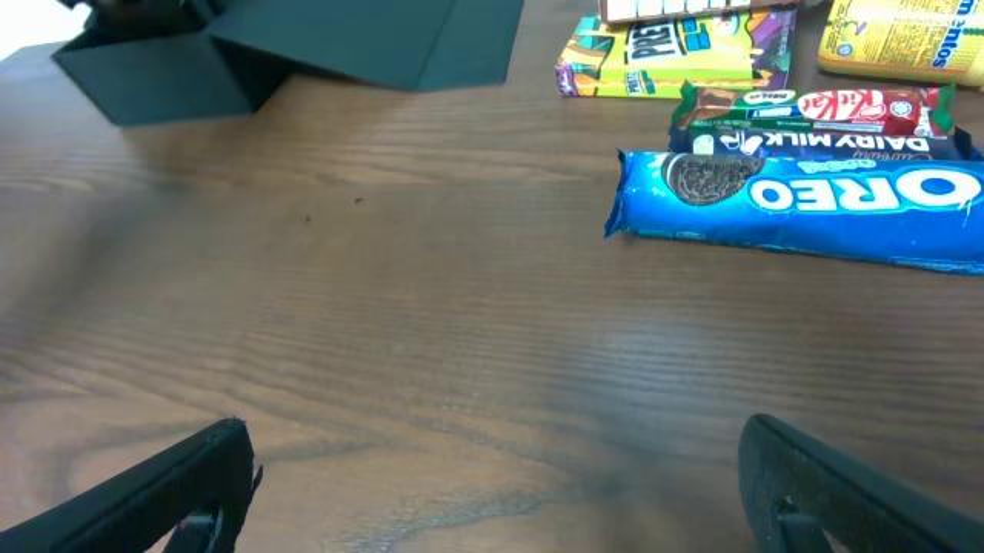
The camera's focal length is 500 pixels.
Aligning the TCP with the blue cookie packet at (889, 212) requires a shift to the right.
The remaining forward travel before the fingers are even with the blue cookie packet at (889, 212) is 133 mm.
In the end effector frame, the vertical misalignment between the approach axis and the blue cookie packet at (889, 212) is 7 mm up.
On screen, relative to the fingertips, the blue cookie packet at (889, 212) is higher.
